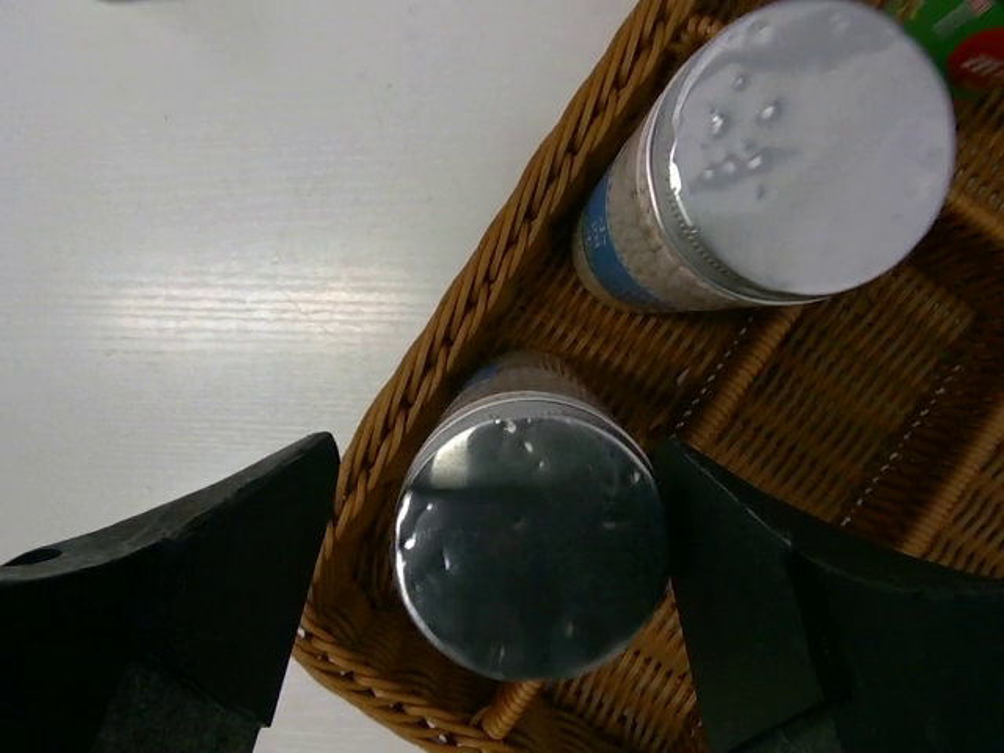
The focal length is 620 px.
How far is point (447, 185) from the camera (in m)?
0.27
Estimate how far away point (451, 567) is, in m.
0.11
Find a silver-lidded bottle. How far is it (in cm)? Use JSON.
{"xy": [526, 565], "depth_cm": 11.3}
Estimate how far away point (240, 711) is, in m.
0.10
